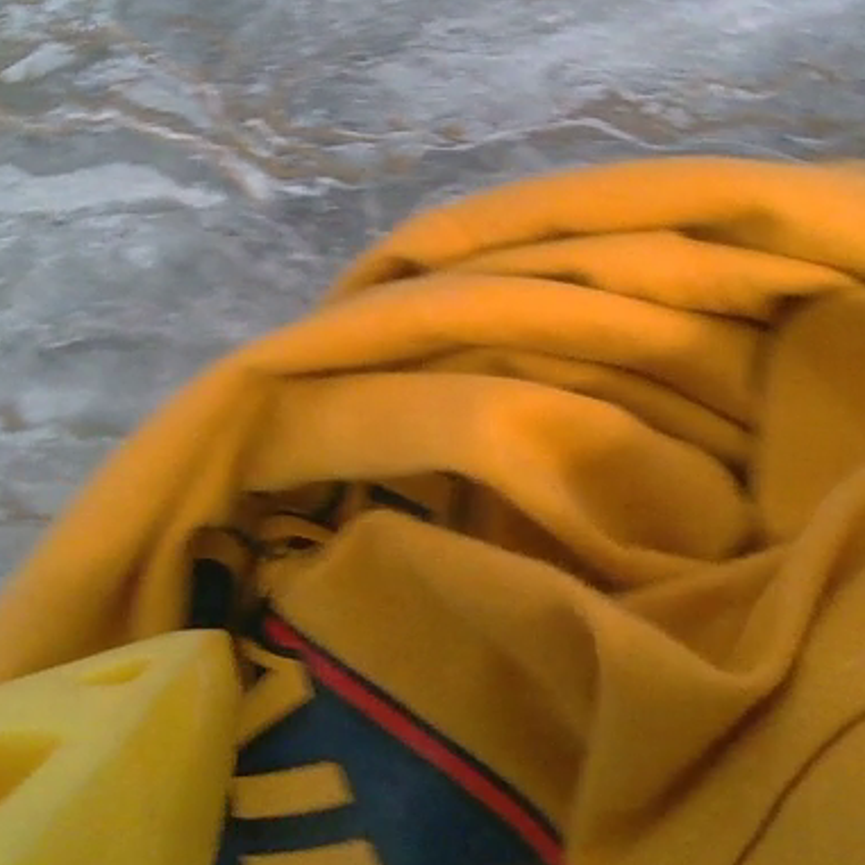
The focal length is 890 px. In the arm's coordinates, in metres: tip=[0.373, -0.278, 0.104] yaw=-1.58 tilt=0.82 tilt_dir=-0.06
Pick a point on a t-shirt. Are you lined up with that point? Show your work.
T-shirt: at (734, 477)
Spot straight below the gripper: (503, 678)
Gap right in the picture ~ 0.034 m
Gap up in the picture ~ 0.026 m
Picture right, in the arm's axes = (cos(yaw), sin(yaw)) = (cos(-1.58), sin(-1.58)) = (-0.009, -1.000)
Picture up, in the arm's axes = (-sin(yaw), cos(yaw)) = (1.000, -0.009)
Move = gap right * picture right + gap up * picture up = 0.034 * (-0.009, -1.000) + 0.026 * (1.000, -0.009) = (0.026, -0.034) m
New position = tip + move = (0.373, -0.278) + (0.026, -0.034) = (0.399, -0.312) m
Length of the move = sqrt(0.026**2 + (-0.034)**2) = 0.043 m
Lined up (within 0.02 m)? 0.043 >= 0.02, so no
